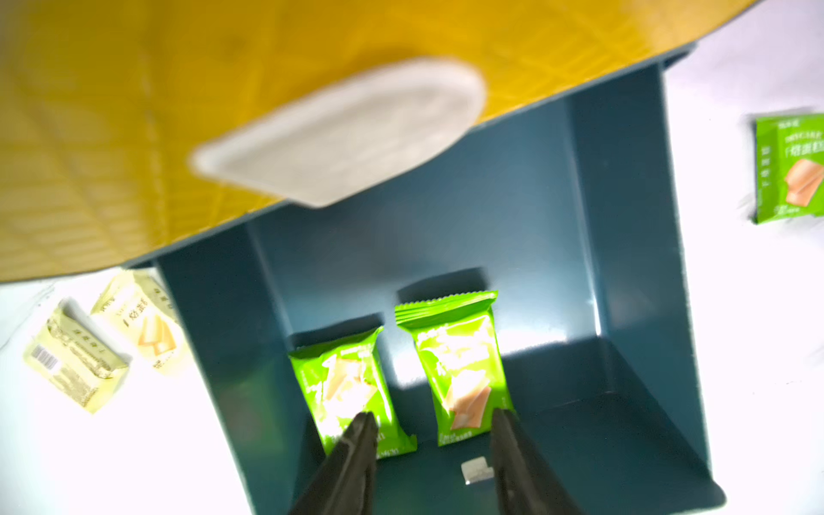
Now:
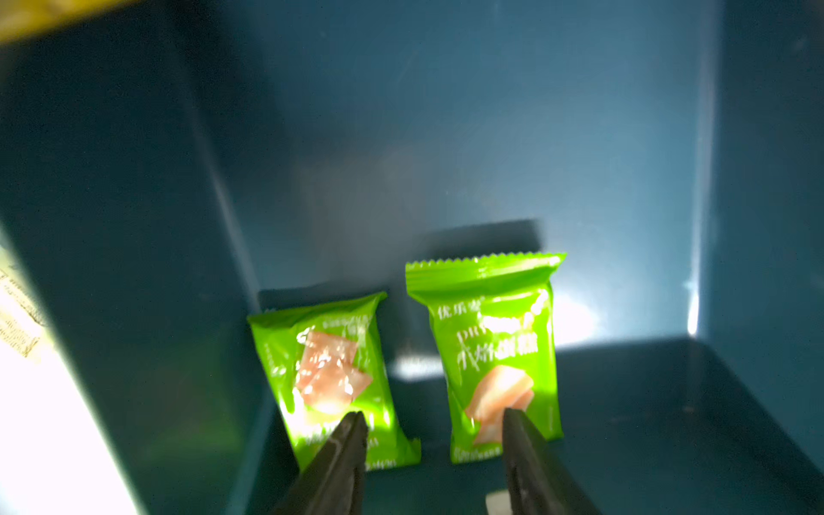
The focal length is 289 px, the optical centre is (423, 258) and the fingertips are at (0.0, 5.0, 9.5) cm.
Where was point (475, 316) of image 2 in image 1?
[444, 337]
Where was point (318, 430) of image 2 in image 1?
[340, 430]
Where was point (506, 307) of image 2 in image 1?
[463, 329]
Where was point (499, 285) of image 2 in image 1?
[457, 315]
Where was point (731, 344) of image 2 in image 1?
[622, 339]
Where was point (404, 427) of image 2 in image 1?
[402, 422]
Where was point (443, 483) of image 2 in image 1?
[434, 462]
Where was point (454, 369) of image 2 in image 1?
[434, 376]
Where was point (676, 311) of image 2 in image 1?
[585, 320]
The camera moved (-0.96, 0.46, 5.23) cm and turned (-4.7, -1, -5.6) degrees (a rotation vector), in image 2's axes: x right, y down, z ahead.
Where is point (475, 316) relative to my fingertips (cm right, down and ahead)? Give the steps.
In image 1: (444, 337)
Lens distortion: small
Without the rotation = (444, 337) rotated by (4.7, 1, 5.6) degrees = (442, 314)
Shift in x = 442 - 475 = -33 px
Pixels from centre = 442 - 423 = 19 px
Depth = (focal length * move right - pixels from centre * move ahead) / shift = (289 * (-0.96) - 19 * 5.23) / (-33) = (-277.44 - 99.37) / (-33) = -376.81 / (-33) = 11.4 cm
Right of the camera = (x - centre x) * depth / focal length = (475 - 423) * 11.4 / 289 = 2.1 cm
Down from the camera = (y - centre y) * depth / focal length = (316 - 258) * 11.4 / 289 = 2.3 cm
Offset = (right, down, depth) - fingertips = (2.1, 2.3, 11.4) - (0.0, 5.0, 9.5) = (2.1, -2.7, 1.9) cm
Between the fingers? no
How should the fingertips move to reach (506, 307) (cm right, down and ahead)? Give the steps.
In image 1: (463, 329)
Lens distortion: small
Without the rotation = (463, 329) rotated by (4.7, 1, 5.6) degrees = (462, 308)
Shift in x = 462 - 506 = -44 px
Pixels from centre = 462 - 423 = 39 px
Depth = (focal length * move right - pixels from centre * move ahead) / shift = (289 * (-0.96) - 39 * 5.23) / (-44) = (-277.44 - 203.97) / (-44) = -481.41 / (-44) = 10.9 cm
Right of the camera ≈ 3.1 cm
Down from the camera ≈ 1.7 cm
Offset = (right, down, depth) - fingertips = (3.1, 1.7, 10.9) - (0.0, 5.0, 9.5) = (3.1, -3.3, 1.4) cm
Between the fingers? no
